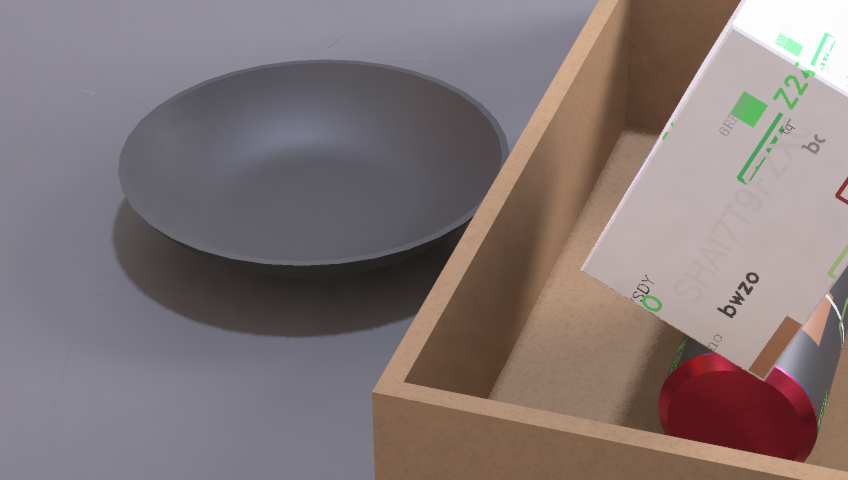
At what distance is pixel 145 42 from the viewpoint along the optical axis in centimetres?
94.8

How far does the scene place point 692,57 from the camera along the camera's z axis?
2.774 feet

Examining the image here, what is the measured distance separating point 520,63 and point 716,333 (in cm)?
33.1

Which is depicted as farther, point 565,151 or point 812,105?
point 565,151

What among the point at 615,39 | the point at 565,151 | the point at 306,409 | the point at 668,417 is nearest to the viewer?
the point at 668,417

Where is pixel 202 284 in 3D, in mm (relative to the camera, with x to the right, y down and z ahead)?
(-86, 17, 785)

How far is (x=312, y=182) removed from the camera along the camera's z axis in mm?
837

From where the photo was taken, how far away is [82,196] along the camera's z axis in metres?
0.838

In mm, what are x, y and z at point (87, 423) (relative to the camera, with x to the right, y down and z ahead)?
(-119, 65, 715)

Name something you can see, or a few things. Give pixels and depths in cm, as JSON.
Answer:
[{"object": "bowl", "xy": [312, 166], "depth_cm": 84.8}]

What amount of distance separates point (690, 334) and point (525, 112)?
285 millimetres

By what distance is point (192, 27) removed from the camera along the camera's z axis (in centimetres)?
96.0

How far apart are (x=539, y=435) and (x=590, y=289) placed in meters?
0.185

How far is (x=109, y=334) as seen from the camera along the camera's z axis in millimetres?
758

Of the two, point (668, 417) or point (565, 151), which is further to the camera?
point (565, 151)

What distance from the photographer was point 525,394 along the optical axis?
28.37 inches

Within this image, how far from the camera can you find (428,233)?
0.797 metres

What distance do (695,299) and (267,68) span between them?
30.7 centimetres
